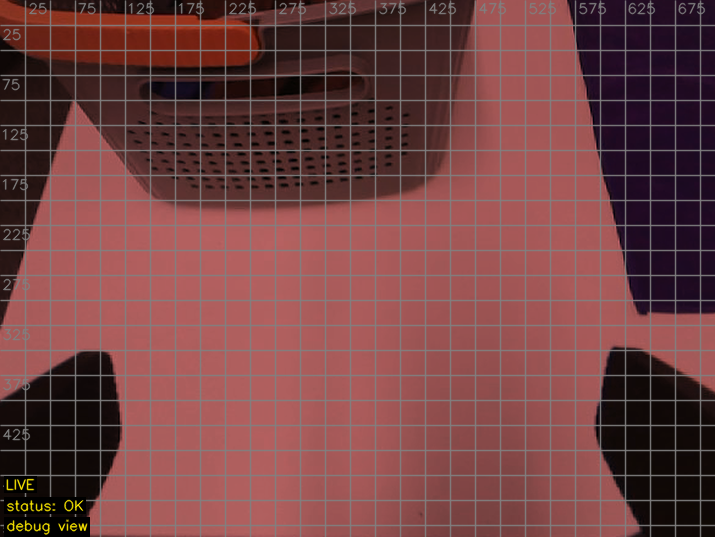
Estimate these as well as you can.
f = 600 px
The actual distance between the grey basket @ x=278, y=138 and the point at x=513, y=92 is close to 22.8 cm.
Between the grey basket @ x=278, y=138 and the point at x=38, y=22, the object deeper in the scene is the grey basket @ x=278, y=138.
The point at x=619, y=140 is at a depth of 46.9 cm.
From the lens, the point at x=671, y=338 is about 40.2 cm away.
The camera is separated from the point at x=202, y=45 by 28.8 cm.
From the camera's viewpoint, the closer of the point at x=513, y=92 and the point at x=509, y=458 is the point at x=509, y=458.
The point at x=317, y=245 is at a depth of 44.9 cm.
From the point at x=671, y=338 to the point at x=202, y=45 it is 34.0 cm.
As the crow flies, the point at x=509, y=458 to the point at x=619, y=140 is 25.9 cm.
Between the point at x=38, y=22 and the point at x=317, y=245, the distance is 22.7 cm.
